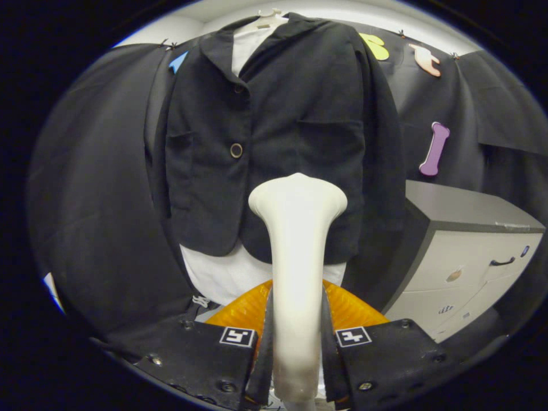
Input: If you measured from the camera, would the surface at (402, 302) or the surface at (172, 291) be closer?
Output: The surface at (402, 302)
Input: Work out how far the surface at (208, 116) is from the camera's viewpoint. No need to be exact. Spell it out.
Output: Ten inches
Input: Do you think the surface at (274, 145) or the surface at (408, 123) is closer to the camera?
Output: The surface at (274, 145)
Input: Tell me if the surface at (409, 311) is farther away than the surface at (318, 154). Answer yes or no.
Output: Yes
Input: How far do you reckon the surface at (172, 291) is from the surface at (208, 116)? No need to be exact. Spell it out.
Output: Thirty-seven inches
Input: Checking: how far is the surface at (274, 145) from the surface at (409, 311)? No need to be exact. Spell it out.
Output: Twenty inches
